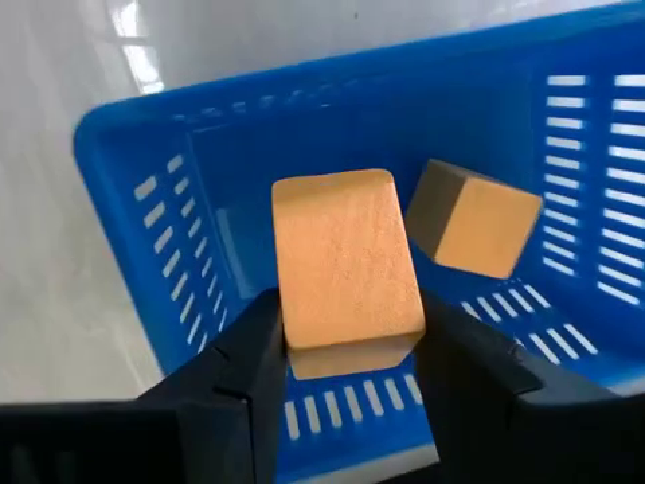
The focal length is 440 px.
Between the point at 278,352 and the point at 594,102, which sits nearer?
the point at 278,352

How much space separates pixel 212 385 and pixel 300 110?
0.108m

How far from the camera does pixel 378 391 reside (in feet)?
0.487

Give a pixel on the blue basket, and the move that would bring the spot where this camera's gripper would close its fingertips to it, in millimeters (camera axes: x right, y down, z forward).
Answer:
[642, 175], offset (86, -37, 20)

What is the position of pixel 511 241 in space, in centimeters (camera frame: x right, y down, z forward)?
(6.1, 0.0, 14.3)

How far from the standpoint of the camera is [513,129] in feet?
0.542

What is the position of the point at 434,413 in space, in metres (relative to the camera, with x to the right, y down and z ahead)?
(0.024, 0.036, 0.092)

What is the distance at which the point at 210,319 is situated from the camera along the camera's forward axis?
150mm

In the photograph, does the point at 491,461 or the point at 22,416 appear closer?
the point at 22,416

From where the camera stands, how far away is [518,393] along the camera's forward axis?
2.47 inches

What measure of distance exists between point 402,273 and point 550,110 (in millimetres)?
107

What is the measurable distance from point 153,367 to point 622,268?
175mm

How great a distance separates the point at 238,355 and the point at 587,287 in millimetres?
138

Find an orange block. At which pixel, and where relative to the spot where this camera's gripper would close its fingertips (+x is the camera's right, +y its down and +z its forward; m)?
(341, 274), offset (-0.005, -0.011, -0.018)

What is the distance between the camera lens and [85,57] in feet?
0.442

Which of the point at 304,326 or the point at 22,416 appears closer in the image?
the point at 22,416

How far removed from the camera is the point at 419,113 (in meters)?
0.157

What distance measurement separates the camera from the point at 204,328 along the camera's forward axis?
0.145 meters

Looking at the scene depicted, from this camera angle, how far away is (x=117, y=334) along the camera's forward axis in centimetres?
16.8
